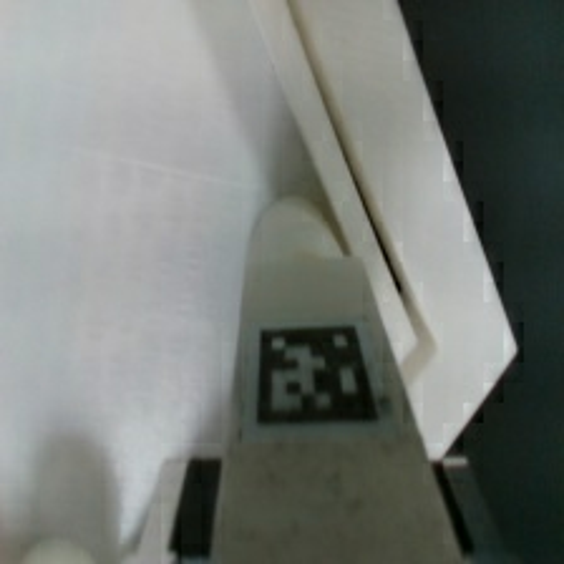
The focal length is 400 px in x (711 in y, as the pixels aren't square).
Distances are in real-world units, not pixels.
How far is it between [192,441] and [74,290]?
0.164 ft

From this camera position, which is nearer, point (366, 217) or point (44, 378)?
point (366, 217)

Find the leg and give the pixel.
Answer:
(321, 353)

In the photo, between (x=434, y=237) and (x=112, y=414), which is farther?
(x=112, y=414)

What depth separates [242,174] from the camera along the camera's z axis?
0.131 meters

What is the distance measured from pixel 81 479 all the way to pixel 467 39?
0.525 feet

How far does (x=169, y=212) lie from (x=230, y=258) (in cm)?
2.1

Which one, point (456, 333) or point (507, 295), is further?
point (507, 295)

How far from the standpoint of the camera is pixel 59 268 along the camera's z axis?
131mm

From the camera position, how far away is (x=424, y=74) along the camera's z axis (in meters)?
0.133

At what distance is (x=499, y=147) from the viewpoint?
14.1 cm

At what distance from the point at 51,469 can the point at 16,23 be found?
8.5 cm

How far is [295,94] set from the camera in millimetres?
104

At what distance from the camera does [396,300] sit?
117 millimetres

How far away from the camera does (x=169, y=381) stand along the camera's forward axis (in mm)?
142

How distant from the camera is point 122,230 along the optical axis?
0.131 m

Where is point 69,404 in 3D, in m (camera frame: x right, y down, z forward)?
(-0.076, 0.025, 0.140)

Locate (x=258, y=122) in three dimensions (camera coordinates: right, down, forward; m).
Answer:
(-0.009, -0.028, 0.129)
